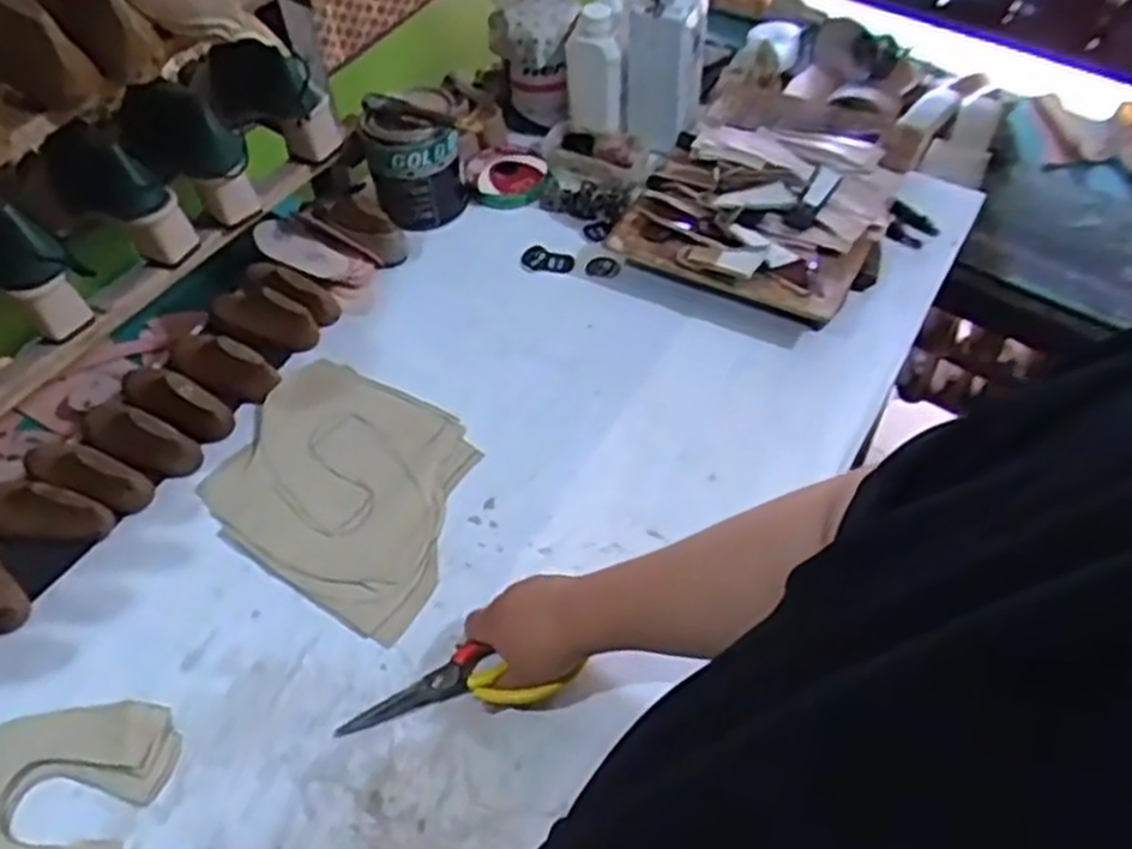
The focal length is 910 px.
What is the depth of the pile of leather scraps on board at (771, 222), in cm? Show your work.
Edge pixels: (638, 192), (878, 273)
True size ≈ 28.7 cm
Apparent size = √((878 − 638)² + (273 − 192)²) = 253 px
Depth = focal length × true size / apparent size = 910 × 28.7 / 253 = 103.2 cm
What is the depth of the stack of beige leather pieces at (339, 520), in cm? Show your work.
Edge pixels: (224, 460), (426, 604)
True size ≈ 23.6 cm
Apparent size = √((426 − 224)² + (604 − 460)²) = 248 px
Depth = focal length × true size / apparent size = 910 × 23.6 / 248 = 86.6 cm
